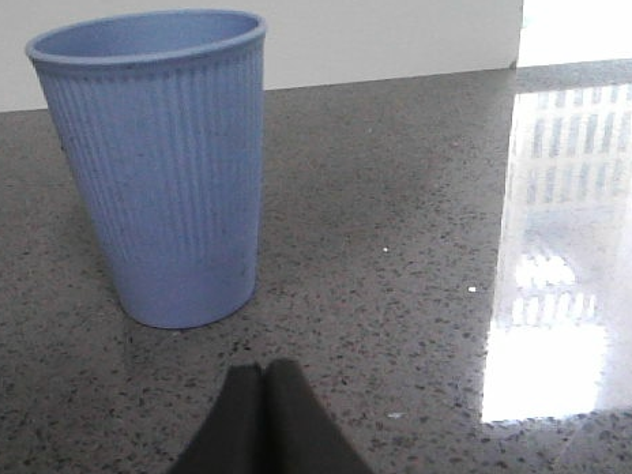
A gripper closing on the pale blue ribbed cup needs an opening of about 6.8 centimetres.
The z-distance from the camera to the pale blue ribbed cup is 21.8 centimetres.
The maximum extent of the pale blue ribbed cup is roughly 12.6 centimetres.
